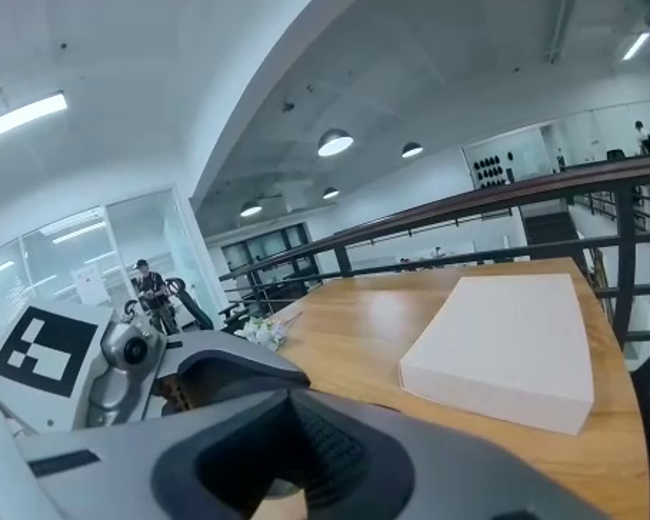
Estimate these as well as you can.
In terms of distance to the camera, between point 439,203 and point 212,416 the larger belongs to point 439,203.
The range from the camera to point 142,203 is 209 centimeters.
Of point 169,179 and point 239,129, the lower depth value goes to point 239,129.
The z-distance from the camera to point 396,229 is 98 centimeters.
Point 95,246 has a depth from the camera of 170 centimeters.
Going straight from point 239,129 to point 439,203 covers 162 centimeters.
